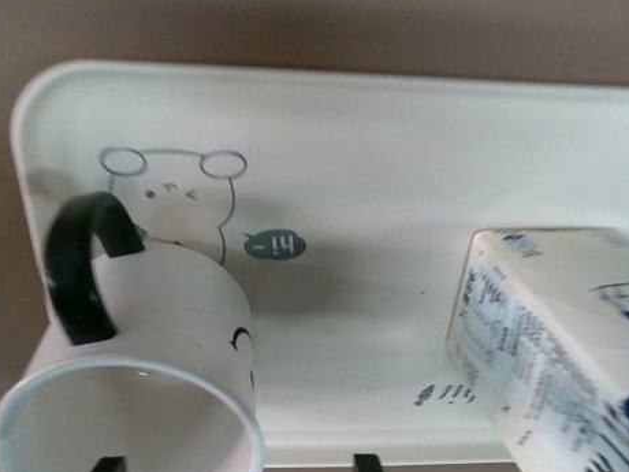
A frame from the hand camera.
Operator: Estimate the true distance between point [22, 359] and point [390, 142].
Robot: ~20.8 cm
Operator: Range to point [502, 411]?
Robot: ~23.0 cm
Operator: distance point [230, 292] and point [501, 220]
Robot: ~12.8 cm
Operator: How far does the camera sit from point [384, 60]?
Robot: ~21.2 cm
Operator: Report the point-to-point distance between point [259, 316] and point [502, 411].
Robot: ~11.8 cm
